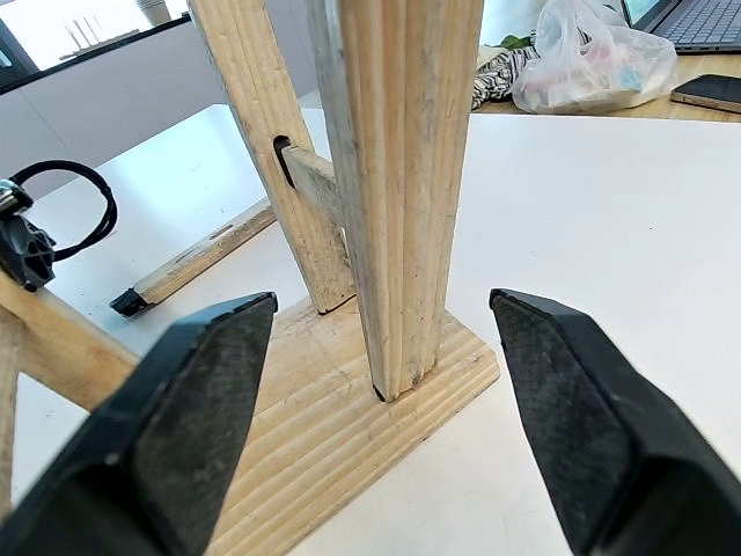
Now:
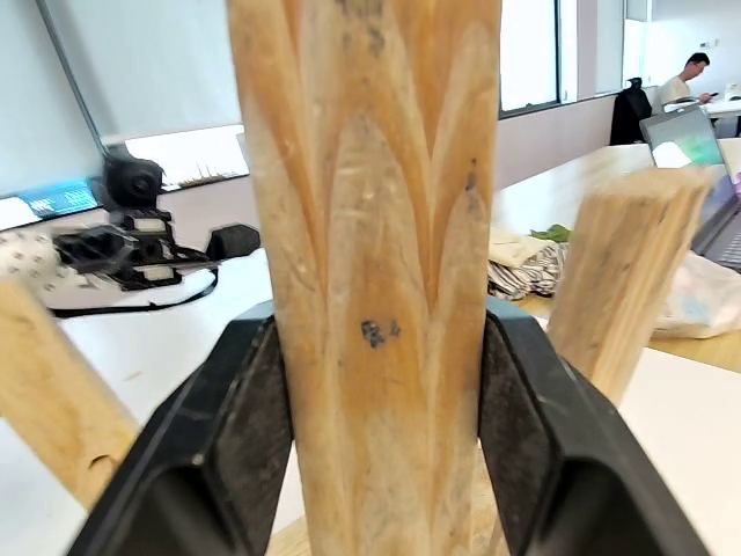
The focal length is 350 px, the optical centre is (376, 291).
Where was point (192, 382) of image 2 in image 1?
on the gripper
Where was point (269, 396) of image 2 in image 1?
on the gripper
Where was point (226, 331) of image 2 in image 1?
on the gripper
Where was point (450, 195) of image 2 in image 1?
moved
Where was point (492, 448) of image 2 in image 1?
on the gripper
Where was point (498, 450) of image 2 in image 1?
on the gripper
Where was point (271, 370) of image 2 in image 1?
on the gripper
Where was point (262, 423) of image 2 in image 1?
on the gripper
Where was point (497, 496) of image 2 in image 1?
on the gripper
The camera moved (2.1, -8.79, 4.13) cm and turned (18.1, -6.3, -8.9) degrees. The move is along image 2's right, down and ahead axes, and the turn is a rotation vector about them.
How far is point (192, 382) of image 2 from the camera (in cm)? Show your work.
In image 1: it moves with the camera, so can't triangulate
Depth ≈ 6.0 cm
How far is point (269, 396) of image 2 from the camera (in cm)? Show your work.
In image 1: it moves with the camera, so can't triangulate
Depth ≈ 6.7 cm
